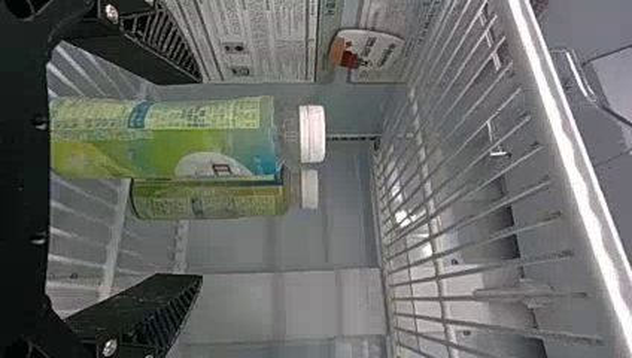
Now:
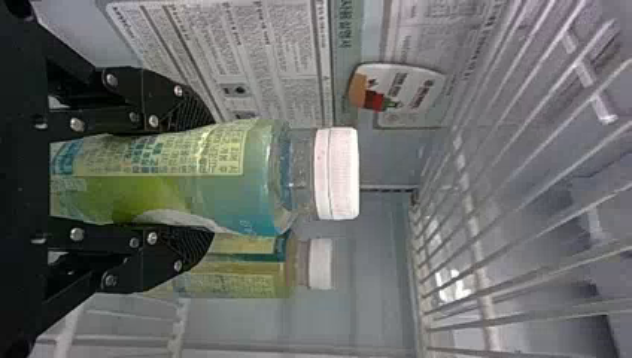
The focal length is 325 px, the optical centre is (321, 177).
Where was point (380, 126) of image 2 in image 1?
[353, 81]
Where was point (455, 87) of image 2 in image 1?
[411, 50]
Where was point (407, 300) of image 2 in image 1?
[371, 225]
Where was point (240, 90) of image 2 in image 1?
[239, 48]
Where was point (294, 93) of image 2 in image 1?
[285, 52]
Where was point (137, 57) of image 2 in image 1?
hidden
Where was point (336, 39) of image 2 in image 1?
[323, 8]
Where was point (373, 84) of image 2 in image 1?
[349, 45]
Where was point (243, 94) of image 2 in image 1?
[241, 52]
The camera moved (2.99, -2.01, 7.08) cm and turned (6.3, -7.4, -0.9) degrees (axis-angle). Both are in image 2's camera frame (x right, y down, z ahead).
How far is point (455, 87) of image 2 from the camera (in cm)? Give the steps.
Match in image 1: (411, 50)
Lens distortion: small
Corrected for the turn = (411, 50) rotated by (-6.3, 7.4, 0.9) degrees = (456, 87)
Shift in x = 456 − 455 = 1 px, too small to triangulate
Depth by eye ≈ 25.0 cm
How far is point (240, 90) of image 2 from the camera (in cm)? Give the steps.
Match in image 1: (239, 48)
Lens distortion: small
Corrected for the turn = (239, 48) rotated by (-6.3, 7.4, 0.9) degrees = (286, 89)
Shift in x = 286 − 240 = 46 px
Pixels from centre = 286 − 321 = -35 px
Depth = (focal length × move right − pixels from centre × move ahead) / shift = (325 × 2.99 − (-35) × 7.08) / 46 = (971.75 − (-247.8)) / 46 = 1219.55 / 46 = 26.5 cm
